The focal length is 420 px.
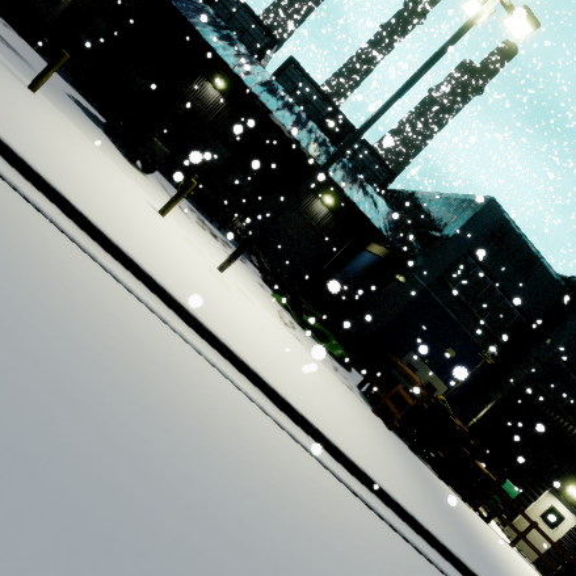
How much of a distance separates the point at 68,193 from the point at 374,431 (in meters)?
9.02

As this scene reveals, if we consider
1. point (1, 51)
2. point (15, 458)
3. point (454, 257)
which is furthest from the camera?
point (454, 257)

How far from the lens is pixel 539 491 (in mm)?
18412

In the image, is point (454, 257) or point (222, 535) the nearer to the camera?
point (222, 535)

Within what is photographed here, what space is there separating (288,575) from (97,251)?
13.9ft

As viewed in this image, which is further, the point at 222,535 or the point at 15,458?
the point at 222,535

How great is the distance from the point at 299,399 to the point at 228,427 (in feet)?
8.65

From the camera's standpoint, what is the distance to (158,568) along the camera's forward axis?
271 cm

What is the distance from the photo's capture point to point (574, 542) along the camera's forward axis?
1650 cm

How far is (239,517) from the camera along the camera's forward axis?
3.85m

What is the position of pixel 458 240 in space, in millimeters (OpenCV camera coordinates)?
(7872, -2287, 20016)

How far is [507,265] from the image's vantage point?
826 inches

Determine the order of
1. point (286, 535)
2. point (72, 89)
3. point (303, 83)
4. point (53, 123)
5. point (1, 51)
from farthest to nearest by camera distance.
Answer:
point (303, 83) → point (72, 89) → point (1, 51) → point (53, 123) → point (286, 535)

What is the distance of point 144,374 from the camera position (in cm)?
430

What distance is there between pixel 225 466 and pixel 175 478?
0.85 m

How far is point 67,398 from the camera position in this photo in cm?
310

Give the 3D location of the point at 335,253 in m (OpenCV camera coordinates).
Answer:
(2.95, -2.29, 27.10)

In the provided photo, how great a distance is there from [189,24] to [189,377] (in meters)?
17.4

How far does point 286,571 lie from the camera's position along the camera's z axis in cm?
386

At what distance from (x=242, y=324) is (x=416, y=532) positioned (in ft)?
15.3

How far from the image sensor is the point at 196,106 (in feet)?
76.6

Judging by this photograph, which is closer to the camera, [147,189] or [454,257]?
[147,189]

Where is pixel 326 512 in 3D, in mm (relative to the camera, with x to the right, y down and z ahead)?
(443, 2730, 5511)
